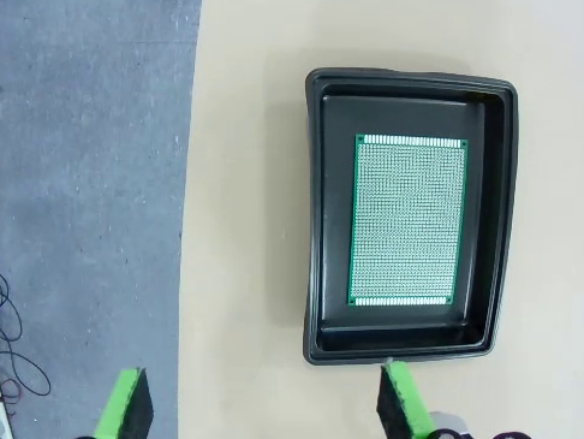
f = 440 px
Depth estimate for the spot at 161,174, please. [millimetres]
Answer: 1164 mm
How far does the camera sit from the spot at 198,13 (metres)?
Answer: 1.077 m
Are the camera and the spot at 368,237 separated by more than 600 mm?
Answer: no
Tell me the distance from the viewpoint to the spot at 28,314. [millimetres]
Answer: 1245 mm
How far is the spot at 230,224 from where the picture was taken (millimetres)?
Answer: 291 mm
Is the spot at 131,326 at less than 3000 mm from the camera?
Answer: yes
